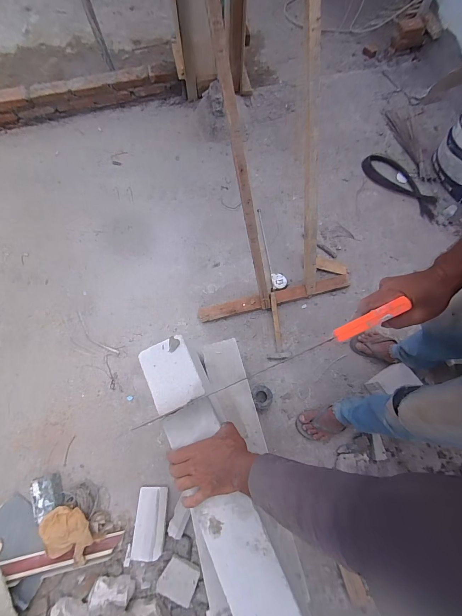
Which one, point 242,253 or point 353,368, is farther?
point 242,253

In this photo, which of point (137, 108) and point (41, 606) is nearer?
point (41, 606)

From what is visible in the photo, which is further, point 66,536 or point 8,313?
point 8,313

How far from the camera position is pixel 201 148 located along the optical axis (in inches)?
60.50

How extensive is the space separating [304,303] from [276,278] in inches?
6.55

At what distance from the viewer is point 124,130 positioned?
1565 mm

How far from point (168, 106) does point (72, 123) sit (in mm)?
545

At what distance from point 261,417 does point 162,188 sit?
3.844 feet

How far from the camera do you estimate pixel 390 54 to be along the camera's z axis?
1.714m

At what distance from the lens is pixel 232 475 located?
0.437 meters

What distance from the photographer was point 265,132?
5.123 ft

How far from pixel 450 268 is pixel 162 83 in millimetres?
1802

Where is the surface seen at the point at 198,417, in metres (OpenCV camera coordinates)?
(-0.062, 0.211, 0.546)

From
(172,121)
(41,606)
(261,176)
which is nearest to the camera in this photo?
(41,606)

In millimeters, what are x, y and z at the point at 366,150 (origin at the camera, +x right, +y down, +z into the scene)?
(728, -846, 1523)

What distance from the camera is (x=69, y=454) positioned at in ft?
3.444

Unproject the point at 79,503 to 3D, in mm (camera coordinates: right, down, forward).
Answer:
(-513, 660, 959)

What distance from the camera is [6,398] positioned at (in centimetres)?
110.5

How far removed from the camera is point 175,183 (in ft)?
4.780

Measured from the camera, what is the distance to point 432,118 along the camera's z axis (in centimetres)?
156.5

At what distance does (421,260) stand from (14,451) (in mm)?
1846

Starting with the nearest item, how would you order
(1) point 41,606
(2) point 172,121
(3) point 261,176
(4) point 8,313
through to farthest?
(1) point 41,606, (4) point 8,313, (3) point 261,176, (2) point 172,121

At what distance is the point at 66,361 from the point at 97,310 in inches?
9.29
